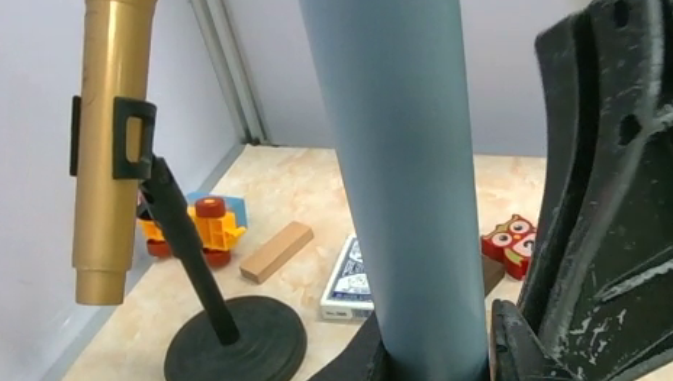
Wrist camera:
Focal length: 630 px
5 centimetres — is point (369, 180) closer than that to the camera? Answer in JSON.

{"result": false}

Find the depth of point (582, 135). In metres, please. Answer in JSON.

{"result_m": 0.181}

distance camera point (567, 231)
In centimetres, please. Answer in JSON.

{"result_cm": 17.3}

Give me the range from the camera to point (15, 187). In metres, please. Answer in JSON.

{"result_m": 0.560}

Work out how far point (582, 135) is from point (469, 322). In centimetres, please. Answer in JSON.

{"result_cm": 10.3}

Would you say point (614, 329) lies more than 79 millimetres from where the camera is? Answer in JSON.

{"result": true}

